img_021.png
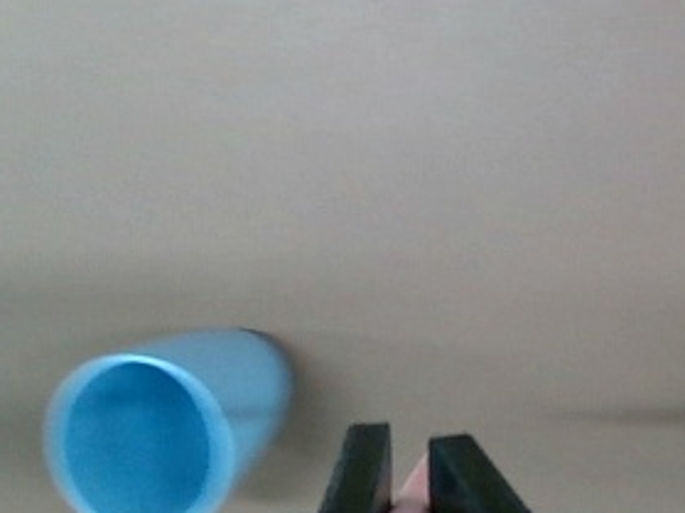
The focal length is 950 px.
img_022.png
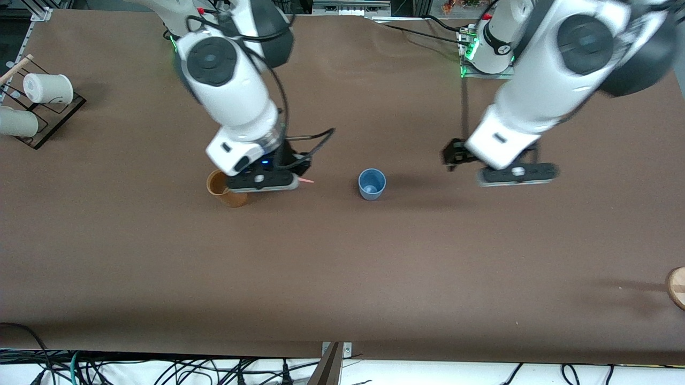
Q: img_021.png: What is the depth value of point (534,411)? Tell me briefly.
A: The camera is 18.8 inches from point (534,411).
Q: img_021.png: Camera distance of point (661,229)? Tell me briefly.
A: I'd estimate 17.4 inches.
